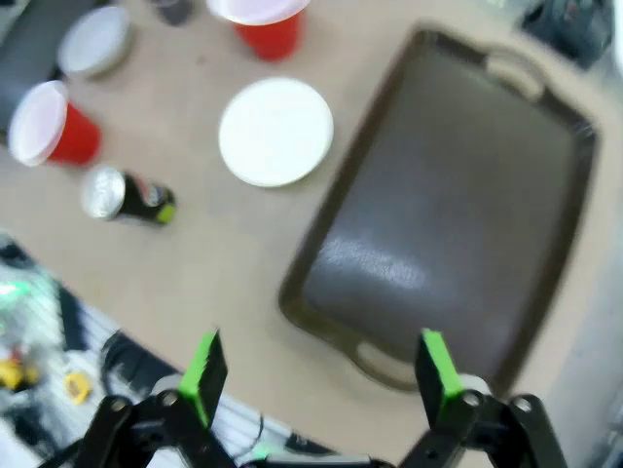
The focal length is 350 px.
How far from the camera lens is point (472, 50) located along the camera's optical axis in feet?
1.18

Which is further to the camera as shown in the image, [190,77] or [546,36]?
[546,36]

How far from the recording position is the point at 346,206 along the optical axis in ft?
1.24

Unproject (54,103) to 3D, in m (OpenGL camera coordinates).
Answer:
(-0.303, 0.161, -0.313)

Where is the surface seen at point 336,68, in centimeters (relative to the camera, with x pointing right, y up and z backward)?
(2.9, 20.9, -39.3)

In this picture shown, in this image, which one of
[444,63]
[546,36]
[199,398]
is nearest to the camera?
[199,398]

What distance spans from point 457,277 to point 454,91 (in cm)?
22.0

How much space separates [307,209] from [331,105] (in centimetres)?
12.6

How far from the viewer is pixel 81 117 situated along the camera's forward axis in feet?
1.18

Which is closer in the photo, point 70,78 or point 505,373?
point 505,373

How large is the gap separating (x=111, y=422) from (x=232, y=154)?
302 millimetres

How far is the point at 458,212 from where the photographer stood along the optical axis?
36.7 centimetres

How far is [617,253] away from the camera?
46.13 inches

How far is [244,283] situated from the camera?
39.0 cm

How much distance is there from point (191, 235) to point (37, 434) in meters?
0.69

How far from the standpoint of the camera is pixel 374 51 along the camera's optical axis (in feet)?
1.28

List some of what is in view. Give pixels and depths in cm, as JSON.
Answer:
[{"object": "cup", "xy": [49, 121], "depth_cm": 31.2}]

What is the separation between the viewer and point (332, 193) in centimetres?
35.9
